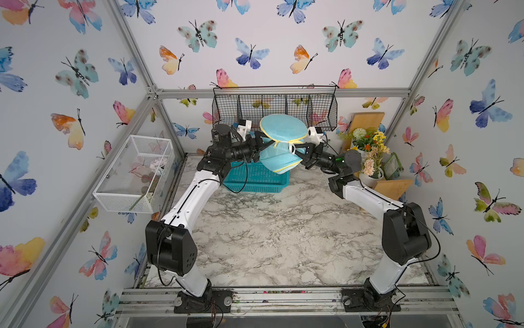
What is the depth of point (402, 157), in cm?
109.7
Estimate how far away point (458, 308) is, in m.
0.738
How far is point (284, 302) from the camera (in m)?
0.764
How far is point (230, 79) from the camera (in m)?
0.932
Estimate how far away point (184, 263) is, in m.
0.457
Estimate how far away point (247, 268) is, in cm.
83.1
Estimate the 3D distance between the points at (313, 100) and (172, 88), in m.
0.658
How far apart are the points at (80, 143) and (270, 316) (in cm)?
84.3
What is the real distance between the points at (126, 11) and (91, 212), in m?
0.710
